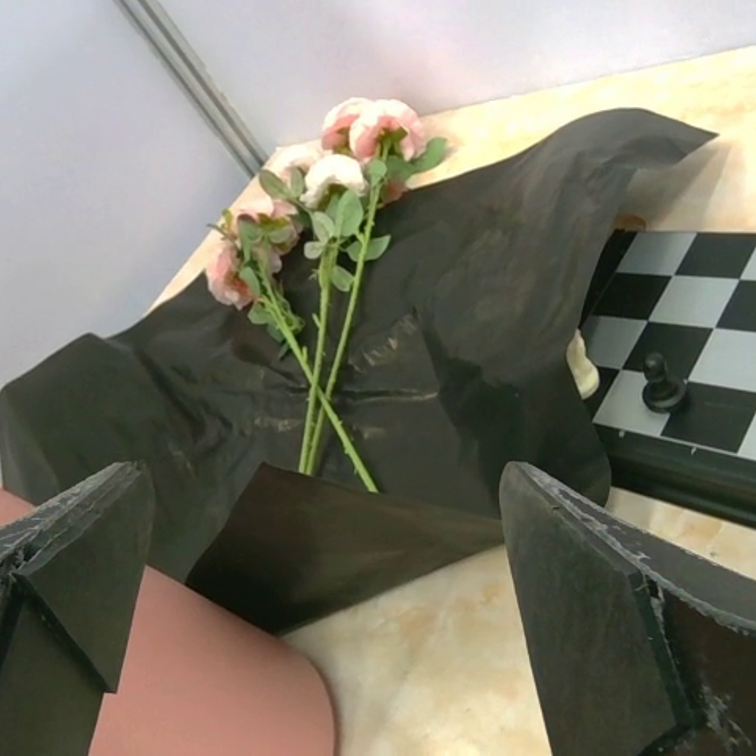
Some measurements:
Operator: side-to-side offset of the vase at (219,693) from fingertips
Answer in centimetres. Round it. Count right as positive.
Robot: -5
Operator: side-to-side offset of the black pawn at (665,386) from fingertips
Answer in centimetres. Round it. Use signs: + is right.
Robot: 17
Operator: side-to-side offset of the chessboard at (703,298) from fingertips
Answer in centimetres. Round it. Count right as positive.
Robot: 20
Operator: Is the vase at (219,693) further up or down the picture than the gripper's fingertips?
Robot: down
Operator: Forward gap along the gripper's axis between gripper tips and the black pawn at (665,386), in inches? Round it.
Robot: 5
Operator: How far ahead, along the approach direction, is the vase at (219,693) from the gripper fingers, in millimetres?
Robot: 8
